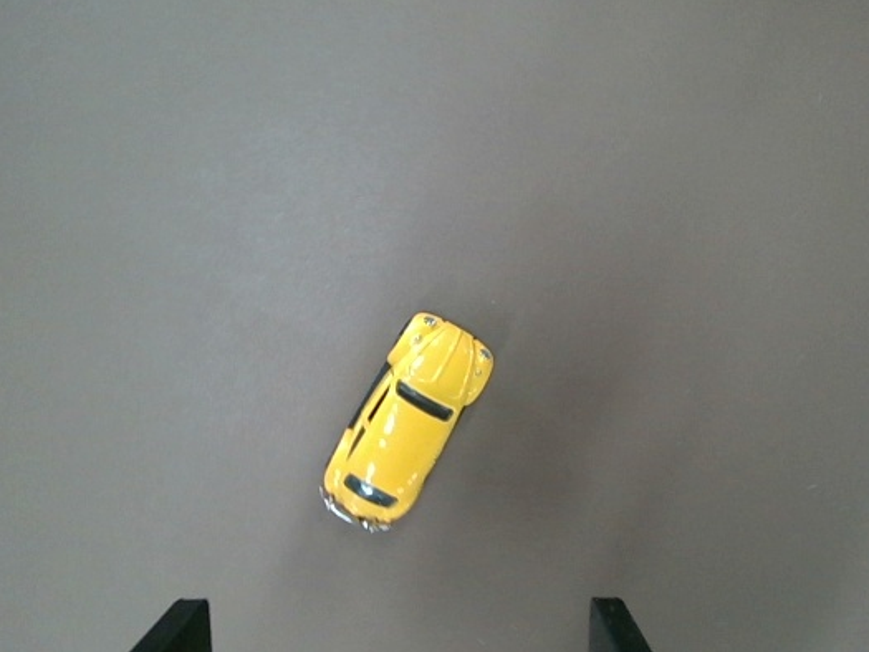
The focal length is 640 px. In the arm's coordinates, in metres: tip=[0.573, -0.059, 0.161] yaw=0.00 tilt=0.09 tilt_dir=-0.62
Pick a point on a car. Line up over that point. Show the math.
Car: pixel (406, 419)
Going straight down, the gripper lands at: (399, 465)
Error right in the image ~ 0.004 m
Error up in the image ~ 0.021 m
Image right, in the arm's axes = (cos(yaw), sin(yaw)) = (cos(0.00), sin(0.00)) = (1.000, 0.000)
Image up, in the arm's axes = (-sin(yaw), cos(yaw)) = (0.000, 1.000)
Move = error right * image right + error up * image up = 0.004 * (1.000, 0.000) + 0.021 * (0.000, 1.000) = (0.004, 0.021) m
Goal = tip + move = (0.573, -0.059) + (0.004, 0.021) = (0.577, -0.038) m
Distance to move = sqrt(0.004**2 + 0.021**2) = 0.021 m
Already lined up (within 0.02 m)? 0.021 >= 0.02, so no
